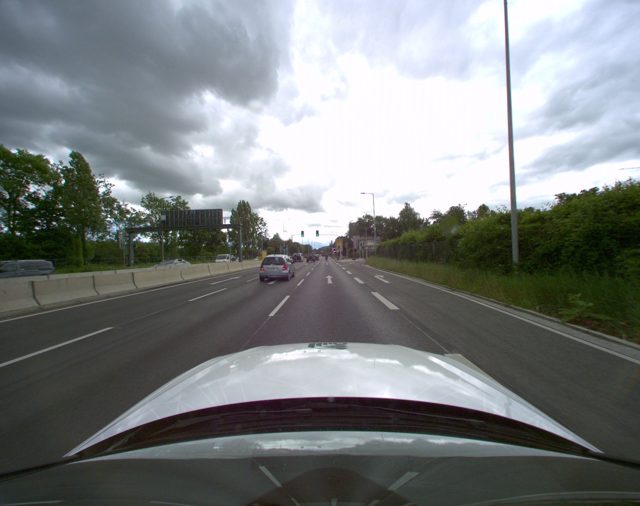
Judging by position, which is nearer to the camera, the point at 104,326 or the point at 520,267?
the point at 104,326

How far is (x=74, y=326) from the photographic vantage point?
17.3 ft

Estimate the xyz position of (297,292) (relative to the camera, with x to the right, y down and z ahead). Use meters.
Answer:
(-1.09, 1.66, 9.75)

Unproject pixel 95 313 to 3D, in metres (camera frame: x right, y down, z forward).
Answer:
(-6.24, 1.66, 6.54)

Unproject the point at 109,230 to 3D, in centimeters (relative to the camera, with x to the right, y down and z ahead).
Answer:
(-3634, -354, 4052)

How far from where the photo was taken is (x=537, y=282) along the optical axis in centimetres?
708

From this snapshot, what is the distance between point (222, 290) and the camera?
10542mm

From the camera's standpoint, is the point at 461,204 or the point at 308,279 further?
the point at 461,204

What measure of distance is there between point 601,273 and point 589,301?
154cm

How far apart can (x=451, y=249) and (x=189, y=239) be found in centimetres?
5930

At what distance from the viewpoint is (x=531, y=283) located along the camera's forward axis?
7.28 meters

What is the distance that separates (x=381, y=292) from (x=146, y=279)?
1109 cm

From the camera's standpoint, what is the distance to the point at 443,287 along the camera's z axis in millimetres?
10835

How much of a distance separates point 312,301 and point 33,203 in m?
40.9

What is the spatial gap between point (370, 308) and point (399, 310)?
0.77 metres

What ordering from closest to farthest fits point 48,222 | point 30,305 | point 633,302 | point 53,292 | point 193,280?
point 633,302 < point 30,305 < point 53,292 < point 193,280 < point 48,222

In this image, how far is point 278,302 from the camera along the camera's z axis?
7.70 metres

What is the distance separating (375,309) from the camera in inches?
259

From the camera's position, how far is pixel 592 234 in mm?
6835

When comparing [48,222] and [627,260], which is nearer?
[627,260]

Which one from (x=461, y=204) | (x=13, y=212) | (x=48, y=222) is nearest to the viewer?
(x=13, y=212)

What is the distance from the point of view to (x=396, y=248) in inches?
1080

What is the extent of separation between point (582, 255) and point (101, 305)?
48.2ft
